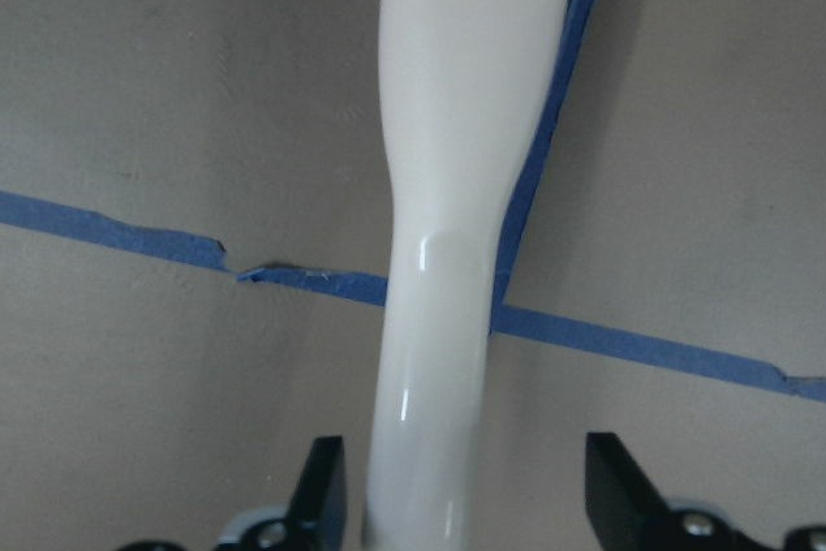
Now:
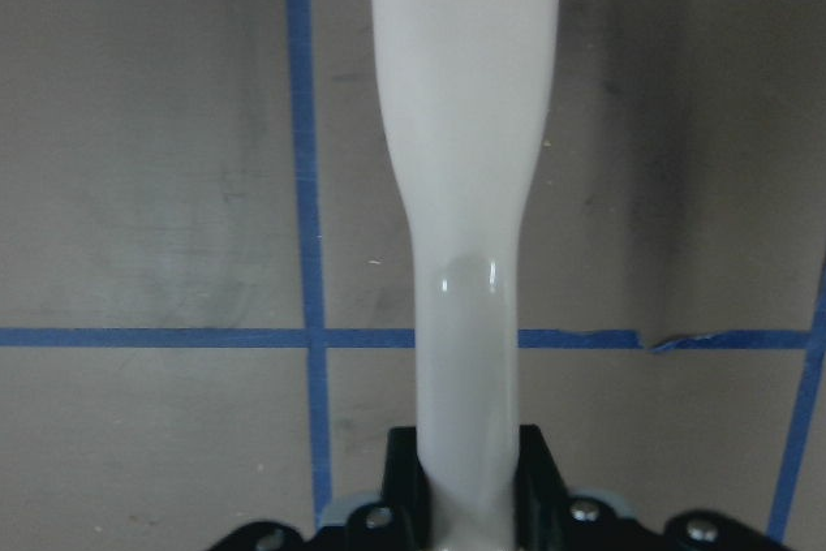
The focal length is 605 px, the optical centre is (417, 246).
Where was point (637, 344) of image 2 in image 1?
[220, 264]
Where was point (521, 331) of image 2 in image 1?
[38, 203]
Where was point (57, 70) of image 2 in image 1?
out of view
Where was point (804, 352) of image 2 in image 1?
hidden
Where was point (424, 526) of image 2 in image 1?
moved
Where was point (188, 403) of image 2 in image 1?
out of view
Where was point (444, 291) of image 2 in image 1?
moved
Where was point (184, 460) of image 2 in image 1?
out of view
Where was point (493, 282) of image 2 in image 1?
moved
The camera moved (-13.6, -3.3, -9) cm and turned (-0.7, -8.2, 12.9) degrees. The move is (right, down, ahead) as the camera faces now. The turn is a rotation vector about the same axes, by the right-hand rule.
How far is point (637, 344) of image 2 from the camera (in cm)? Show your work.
Same point in image 1: (220, 264)
Lens distortion: small
Corrected for the turn = (220, 264) rotated by (0.7, 8.2, -12.9) degrees = (319, 289)
Disparity in x = 319 - 637 = -318 px
Pixels from centre = 319 - 417 = -98 px
Depth = (focal length * move right - pixels from centre * move ahead) / disparity = (605 * (-13.6) - (-98) * (-9)) / (-318) = (-8228 - 882) / (-318) = -9110 / (-318) = 28.6 cm
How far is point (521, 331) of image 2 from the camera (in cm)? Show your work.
Same point in image 1: (38, 203)
Lens distortion: small
Corrected for the turn = (38, 203) rotated by (0.7, 8.2, -12.9) degrees = (148, 269)
Disparity in x = 148 - 521 = -373 px
Pixels from centre = 148 - 417 = -269 px
Depth = (focal length * move right - pixels from centre * move ahead) / disparity = (605 * (-13.6) - (-269) * (-9)) / (-373) = (-8228 - 2421) / (-373) = -10649 / (-373) = 28.5 cm
